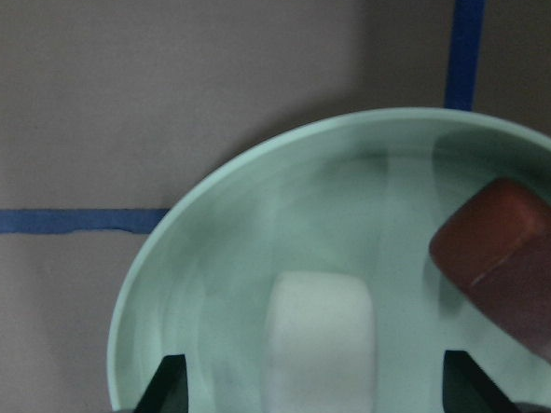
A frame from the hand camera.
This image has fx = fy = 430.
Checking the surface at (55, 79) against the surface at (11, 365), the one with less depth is the surface at (55, 79).
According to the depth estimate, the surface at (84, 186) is 16.0 cm from the camera.
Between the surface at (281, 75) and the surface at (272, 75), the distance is 0.3 cm.
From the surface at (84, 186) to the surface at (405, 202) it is 11.7 cm.
